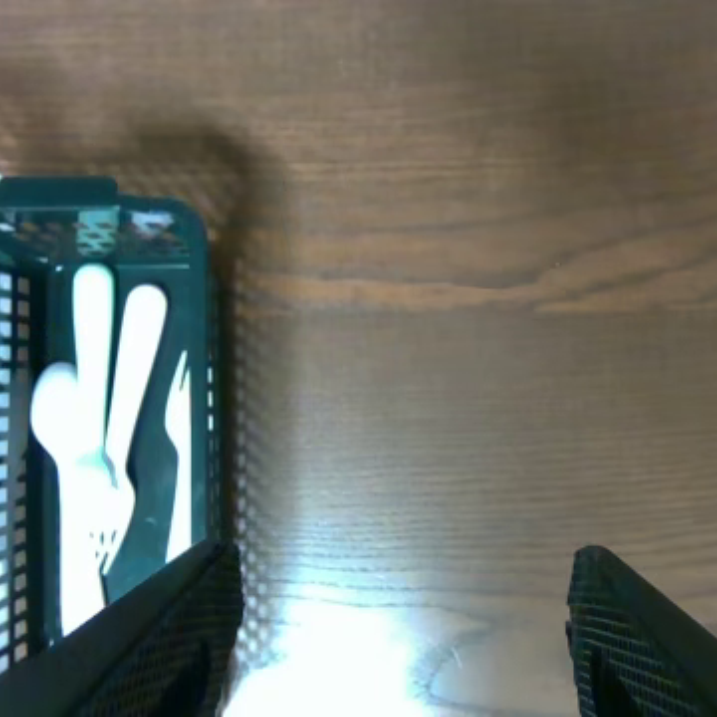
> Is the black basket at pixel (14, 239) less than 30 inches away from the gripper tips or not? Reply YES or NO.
YES
